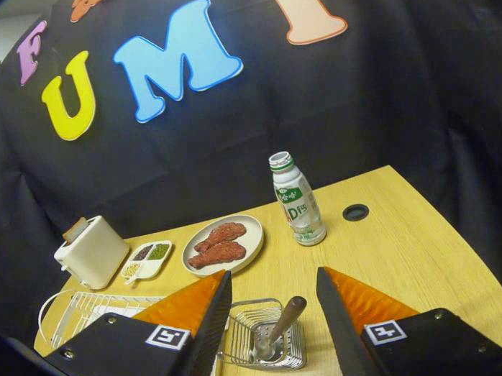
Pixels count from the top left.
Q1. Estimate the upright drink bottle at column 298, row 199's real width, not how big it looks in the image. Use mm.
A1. 56 mm

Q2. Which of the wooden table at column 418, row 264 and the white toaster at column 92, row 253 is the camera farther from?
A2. the white toaster

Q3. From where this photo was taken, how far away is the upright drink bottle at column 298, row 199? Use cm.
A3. 35.5 cm

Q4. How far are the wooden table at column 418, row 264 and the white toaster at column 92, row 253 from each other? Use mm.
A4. 738 mm

